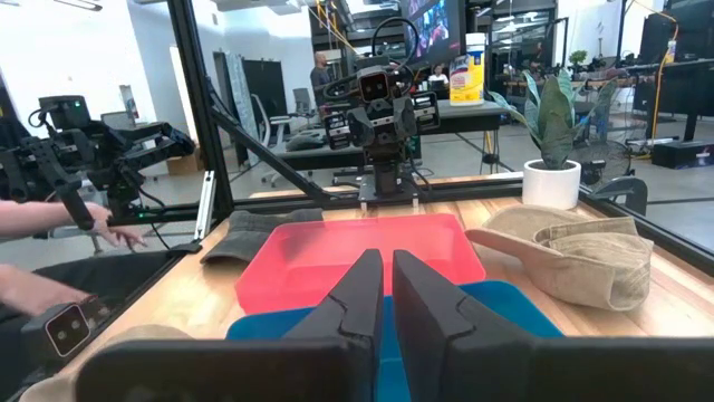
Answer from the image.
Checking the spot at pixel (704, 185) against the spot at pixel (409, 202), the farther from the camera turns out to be the spot at pixel (704, 185).
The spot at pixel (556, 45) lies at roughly one hundred sixty-nine inches from the camera.
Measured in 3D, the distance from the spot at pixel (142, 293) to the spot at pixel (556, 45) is two hundred inches.
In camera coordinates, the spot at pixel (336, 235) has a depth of twenty inches.
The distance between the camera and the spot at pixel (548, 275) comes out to sixteen inches.
